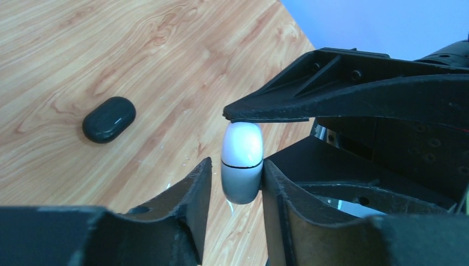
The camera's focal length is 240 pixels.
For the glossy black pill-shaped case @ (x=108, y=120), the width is 4 cm.
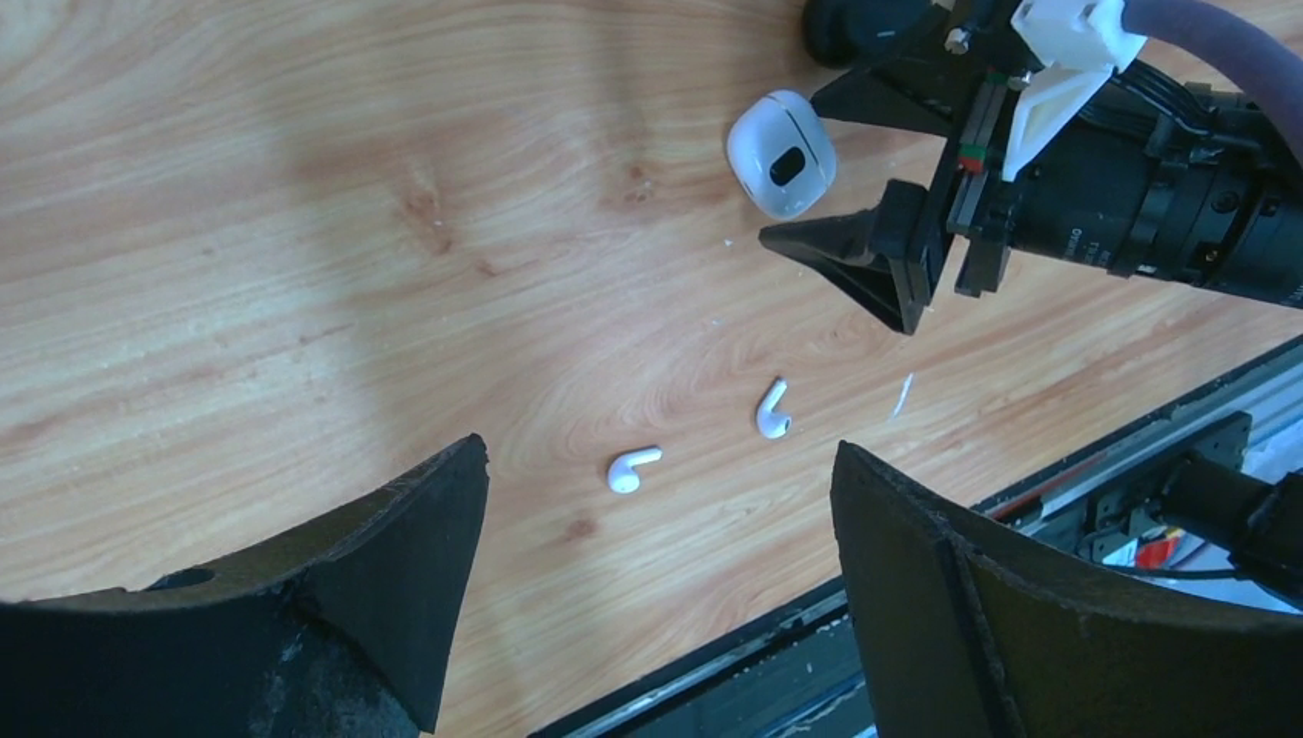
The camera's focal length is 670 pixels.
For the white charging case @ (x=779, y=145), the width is 5 cm.
